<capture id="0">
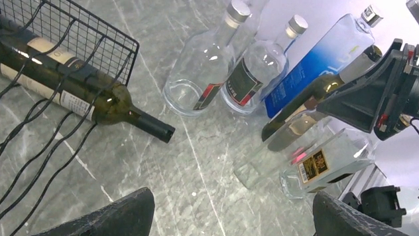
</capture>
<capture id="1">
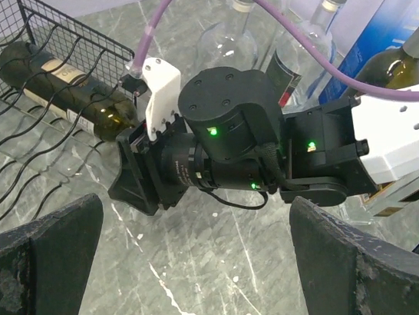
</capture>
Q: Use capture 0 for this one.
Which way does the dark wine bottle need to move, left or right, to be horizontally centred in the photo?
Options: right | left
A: left
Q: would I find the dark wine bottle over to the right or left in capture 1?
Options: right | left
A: left
